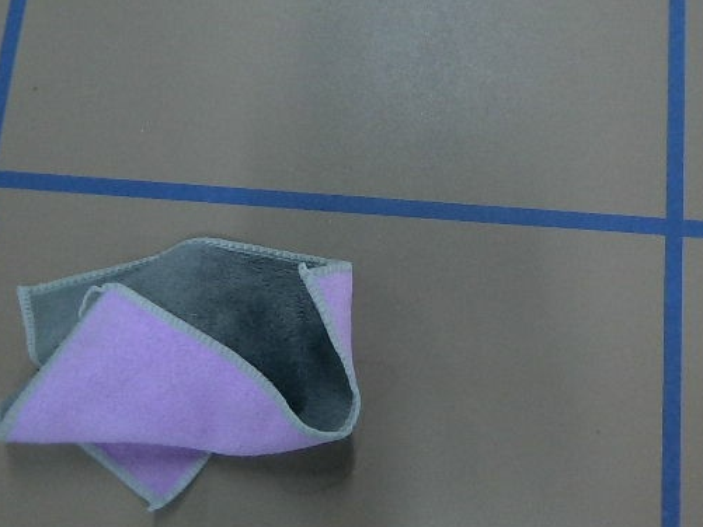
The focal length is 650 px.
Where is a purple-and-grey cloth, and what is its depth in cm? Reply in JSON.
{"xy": [192, 351], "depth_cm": 31.9}
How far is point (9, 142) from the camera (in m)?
0.38
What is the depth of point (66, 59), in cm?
39.1
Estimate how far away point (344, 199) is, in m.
0.38
